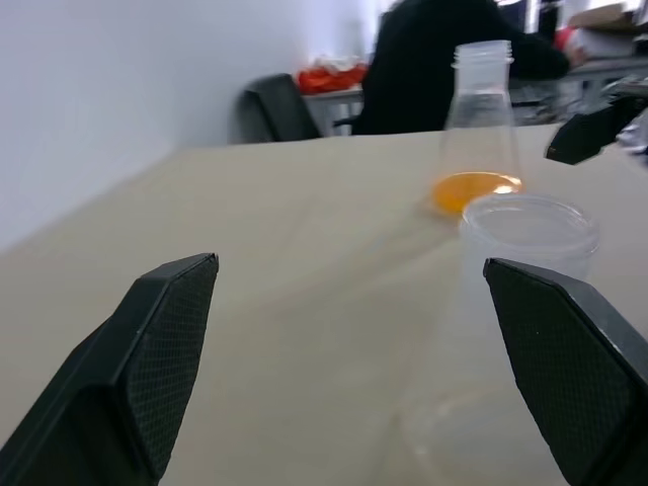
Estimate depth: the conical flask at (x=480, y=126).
Roughly 35.7 cm
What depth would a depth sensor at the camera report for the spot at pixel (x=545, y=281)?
Roughly 7.7 cm
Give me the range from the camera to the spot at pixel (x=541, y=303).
Roughly 7.7 cm
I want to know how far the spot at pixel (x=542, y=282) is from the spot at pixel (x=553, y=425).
Roughly 2.6 cm
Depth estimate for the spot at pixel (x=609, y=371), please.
Roughly 6.1 cm
